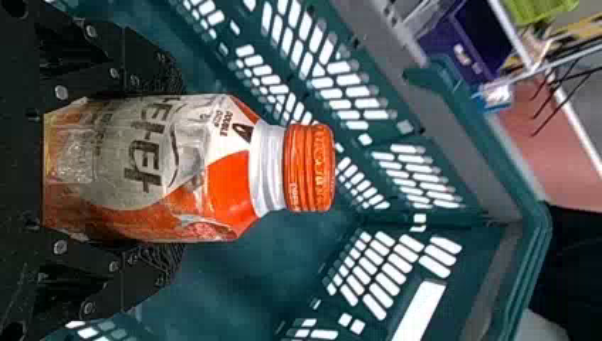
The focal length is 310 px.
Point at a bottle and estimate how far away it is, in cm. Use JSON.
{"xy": [169, 168], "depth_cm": 12.4}
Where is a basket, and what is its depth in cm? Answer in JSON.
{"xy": [408, 266], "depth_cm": 32.1}
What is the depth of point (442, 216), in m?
0.328
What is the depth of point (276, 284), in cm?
40.0
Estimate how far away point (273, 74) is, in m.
0.330
